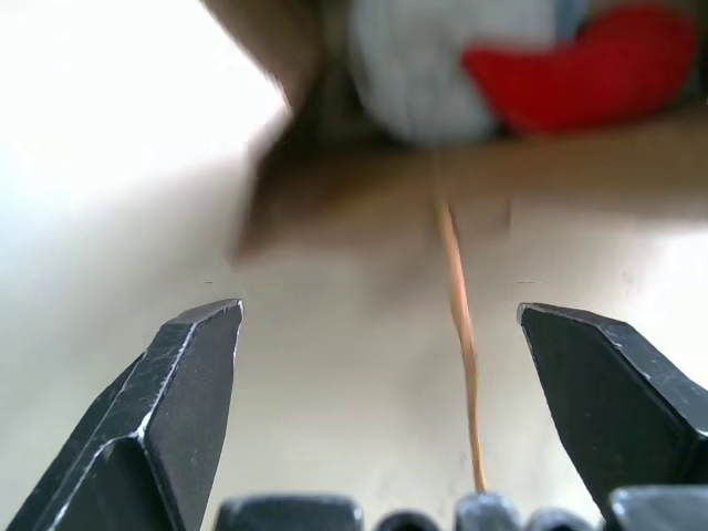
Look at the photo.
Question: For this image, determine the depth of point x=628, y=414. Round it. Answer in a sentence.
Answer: Point x=628, y=414 appears at a camera distance of 7 cm.

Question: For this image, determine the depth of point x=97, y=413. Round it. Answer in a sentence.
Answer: Point x=97, y=413 appears at a camera distance of 6 cm.

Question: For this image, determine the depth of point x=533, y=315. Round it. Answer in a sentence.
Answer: Point x=533, y=315 appears at a camera distance of 10 cm.

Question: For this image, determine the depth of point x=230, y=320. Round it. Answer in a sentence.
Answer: Point x=230, y=320 appears at a camera distance of 9 cm.

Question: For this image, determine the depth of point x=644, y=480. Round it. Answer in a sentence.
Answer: Point x=644, y=480 appears at a camera distance of 6 cm.

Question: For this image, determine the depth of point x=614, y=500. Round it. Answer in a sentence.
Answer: Point x=614, y=500 appears at a camera distance of 5 cm.

